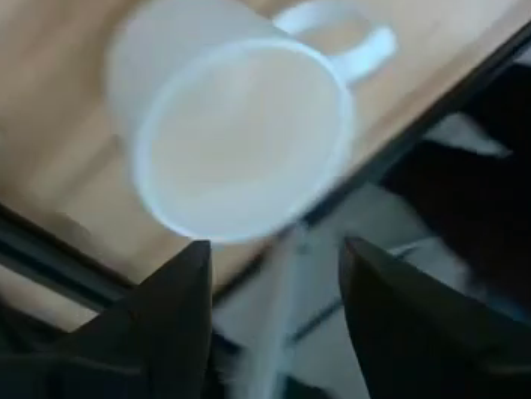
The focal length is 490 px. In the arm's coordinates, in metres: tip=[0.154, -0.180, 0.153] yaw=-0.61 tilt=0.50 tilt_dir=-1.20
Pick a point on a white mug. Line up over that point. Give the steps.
White mug: at (232, 103)
Where the gripper would land: (147, 85)
Gap right in the image ≈ 0.063 m
Gap up in the image ≈ -0.049 m
Image right, in the arm's axes = (cos(yaw), sin(yaw)) = (cos(-0.61), sin(-0.61)) = (0.820, -0.573)
Image up, in the arm's axes = (-sin(yaw), cos(yaw)) = (0.573, 0.820)
Move = gap right × image right + gap up × image up = 0.063 × (0.820, -0.573) + (-0.049) × (0.573, 0.820) = (0.024, -0.076) m
New position = tip + move = (0.154, -0.180) + (0.024, -0.076) = (0.178, -0.256) m
Length of the move = √(0.024² + (-0.076)²) = 0.080 m
Lined up before the move (within 0.02 m)? 0.080 ≥ 0.02, so no
